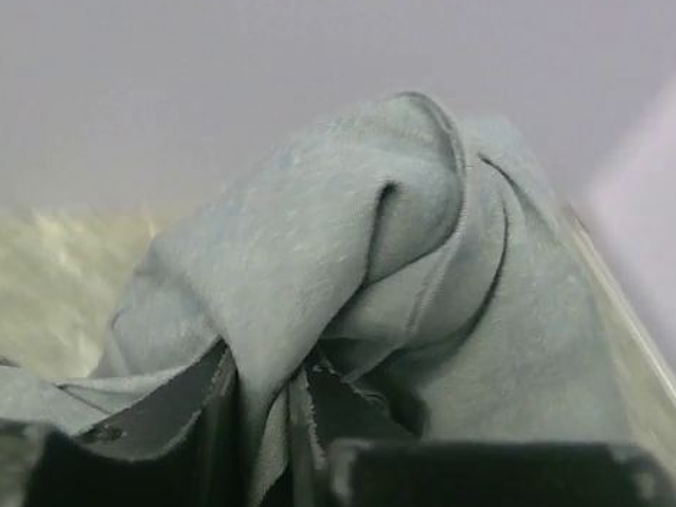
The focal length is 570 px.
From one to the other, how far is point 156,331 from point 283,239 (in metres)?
0.05

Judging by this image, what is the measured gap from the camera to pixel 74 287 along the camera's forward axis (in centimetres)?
59.7

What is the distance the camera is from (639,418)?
2.159 ft

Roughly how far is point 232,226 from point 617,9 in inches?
23.34

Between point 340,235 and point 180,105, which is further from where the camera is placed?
point 180,105

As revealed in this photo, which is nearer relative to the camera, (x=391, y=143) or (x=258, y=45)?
(x=391, y=143)

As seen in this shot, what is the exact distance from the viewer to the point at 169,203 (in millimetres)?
660

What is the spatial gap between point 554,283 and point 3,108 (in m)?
0.54

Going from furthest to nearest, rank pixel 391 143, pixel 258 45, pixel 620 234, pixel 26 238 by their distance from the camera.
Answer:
pixel 620 234, pixel 26 238, pixel 258 45, pixel 391 143

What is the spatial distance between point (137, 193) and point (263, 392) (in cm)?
57.9

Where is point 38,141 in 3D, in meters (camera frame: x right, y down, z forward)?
(-0.304, -0.114, 0.550)

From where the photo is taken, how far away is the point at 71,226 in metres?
0.65

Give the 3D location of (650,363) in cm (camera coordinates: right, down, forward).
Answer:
(38.1, 13.5, 71.3)

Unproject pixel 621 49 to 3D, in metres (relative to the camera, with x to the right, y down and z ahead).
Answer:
(0.302, -0.217, 0.627)

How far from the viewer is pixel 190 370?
10.4cm

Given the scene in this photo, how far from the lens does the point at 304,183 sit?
0.13m

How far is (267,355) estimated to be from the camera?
0.356 ft

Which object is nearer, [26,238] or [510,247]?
[510,247]

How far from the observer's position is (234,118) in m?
0.58

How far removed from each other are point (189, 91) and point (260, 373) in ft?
1.61

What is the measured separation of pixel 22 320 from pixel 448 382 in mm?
549

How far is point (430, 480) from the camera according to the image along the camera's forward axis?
32mm

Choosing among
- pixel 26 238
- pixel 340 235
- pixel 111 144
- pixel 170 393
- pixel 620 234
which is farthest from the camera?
pixel 620 234
